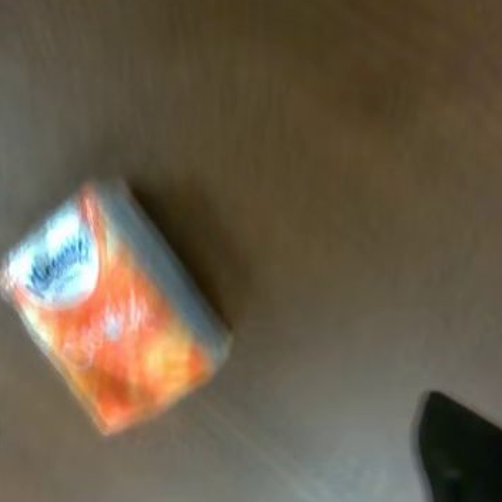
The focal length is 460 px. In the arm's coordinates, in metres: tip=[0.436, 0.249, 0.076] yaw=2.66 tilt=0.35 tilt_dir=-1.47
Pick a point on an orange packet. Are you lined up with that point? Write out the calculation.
Orange packet: pixel (127, 333)
Where the gripper would land: (241, 309)
Gap right in the picture ≈ -0.037 m
Gap up in the picture ≈ -0.003 m
Picture right, in the arm's axes = (cos(yaw), sin(yaw)) = (cos(2.66), sin(2.66)) = (-0.886, 0.463)
Picture up, in the arm's axes = (-sin(yaw), cos(yaw)) = (-0.463, -0.886)
Move = gap right × picture right + gap up × picture up = -0.037 × (-0.886, 0.463) + (-0.003) × (-0.463, -0.886) = (0.034, -0.014) m
New position = tip + move = (0.436, 0.249) + (0.034, -0.014) = (0.470, 0.235) m
Length of the move = √(0.034² + (-0.014)²) = 0.037 m
Lined up (within 0.02 m)? 0.037 ≥ 0.02, so no
